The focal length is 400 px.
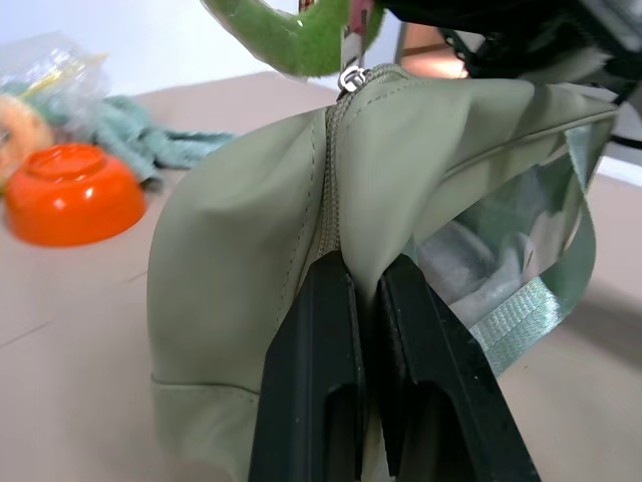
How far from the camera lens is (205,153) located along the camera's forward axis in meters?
0.435

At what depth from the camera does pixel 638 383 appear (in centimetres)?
23.1

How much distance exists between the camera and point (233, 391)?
11.6 cm

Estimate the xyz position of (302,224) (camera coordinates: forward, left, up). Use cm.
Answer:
(10.3, 0.5, 0.5)

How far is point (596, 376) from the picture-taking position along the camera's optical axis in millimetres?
232

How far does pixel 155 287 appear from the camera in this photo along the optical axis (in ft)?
0.366

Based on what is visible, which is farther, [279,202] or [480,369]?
[279,202]

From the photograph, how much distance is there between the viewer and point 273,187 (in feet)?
0.327

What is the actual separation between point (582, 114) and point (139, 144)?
38.1cm

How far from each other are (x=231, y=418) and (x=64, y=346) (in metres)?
0.170

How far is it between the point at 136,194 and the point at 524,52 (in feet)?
1.026

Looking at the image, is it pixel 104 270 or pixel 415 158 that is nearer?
pixel 415 158

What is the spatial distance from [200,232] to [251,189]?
1.8 cm

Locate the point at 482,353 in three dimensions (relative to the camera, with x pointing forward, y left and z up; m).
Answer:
(0.063, -0.026, -0.018)

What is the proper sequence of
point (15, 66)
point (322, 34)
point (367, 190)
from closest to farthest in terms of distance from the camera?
1. point (367, 190)
2. point (322, 34)
3. point (15, 66)

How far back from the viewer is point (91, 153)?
0.332m

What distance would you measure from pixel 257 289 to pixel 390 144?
53mm

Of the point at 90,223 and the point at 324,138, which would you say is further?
the point at 90,223

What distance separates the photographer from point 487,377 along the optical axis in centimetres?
6.1

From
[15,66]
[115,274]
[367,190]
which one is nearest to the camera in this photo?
[367,190]

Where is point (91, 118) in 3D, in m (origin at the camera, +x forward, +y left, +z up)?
(0.386, 0.229, 0.122)

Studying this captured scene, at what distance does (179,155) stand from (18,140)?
138 mm

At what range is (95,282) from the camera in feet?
0.915
